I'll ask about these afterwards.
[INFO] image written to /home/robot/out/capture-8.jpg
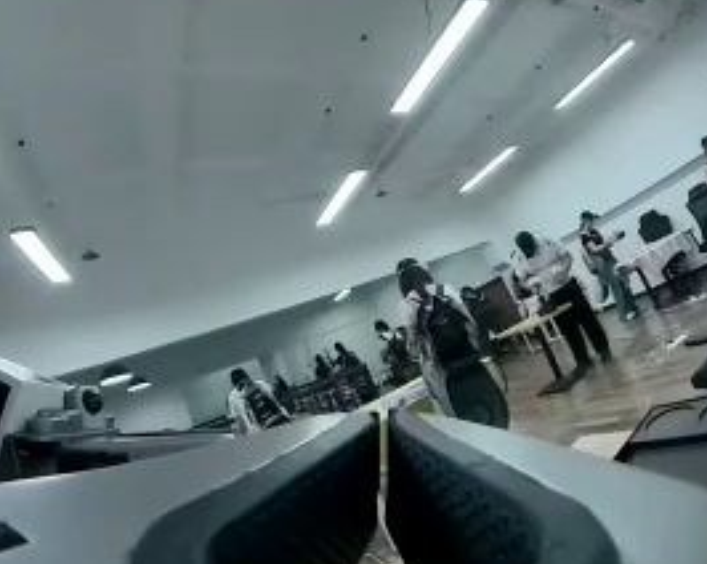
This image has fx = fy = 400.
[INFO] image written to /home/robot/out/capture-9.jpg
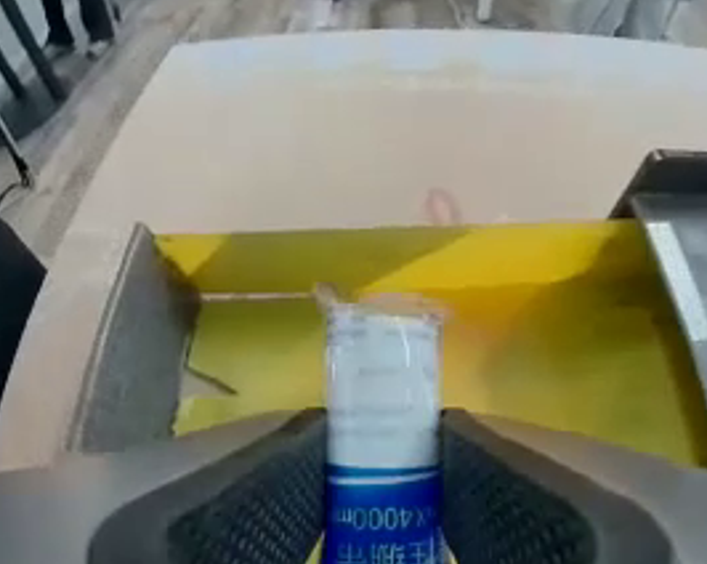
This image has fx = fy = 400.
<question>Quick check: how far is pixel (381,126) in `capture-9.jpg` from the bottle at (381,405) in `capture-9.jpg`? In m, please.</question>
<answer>0.19m</answer>
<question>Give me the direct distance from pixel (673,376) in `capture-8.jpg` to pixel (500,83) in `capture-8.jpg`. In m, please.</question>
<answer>They're about 3.77m apart.</answer>
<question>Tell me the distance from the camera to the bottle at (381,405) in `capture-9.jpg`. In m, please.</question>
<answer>The bottle at (381,405) in `capture-9.jpg` sits about 0.10m away.</answer>
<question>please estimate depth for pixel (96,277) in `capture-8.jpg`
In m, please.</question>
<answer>That's 4.65m.</answer>
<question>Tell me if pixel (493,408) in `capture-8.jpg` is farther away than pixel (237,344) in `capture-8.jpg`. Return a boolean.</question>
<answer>False</answer>
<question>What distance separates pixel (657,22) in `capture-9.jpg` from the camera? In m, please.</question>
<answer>Roughly 1.29m from the viewpoint.</answer>
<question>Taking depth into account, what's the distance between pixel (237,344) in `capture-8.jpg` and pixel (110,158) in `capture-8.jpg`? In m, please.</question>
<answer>About 3.13m.</answer>
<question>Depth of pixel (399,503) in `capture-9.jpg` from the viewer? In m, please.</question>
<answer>About 0.10m.</answer>
